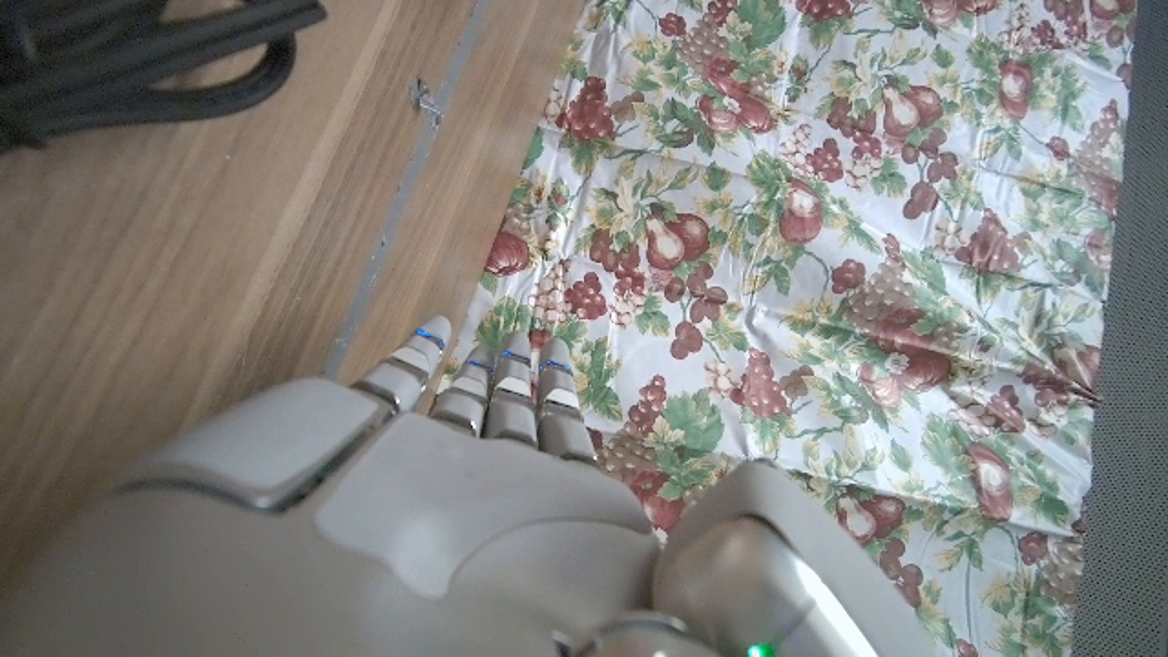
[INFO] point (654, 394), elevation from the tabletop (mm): 247
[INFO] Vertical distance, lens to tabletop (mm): 123
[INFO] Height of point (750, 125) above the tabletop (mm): 272
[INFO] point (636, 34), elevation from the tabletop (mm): 82
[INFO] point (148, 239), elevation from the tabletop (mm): 0
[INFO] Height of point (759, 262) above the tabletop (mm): 335
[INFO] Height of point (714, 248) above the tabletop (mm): 272
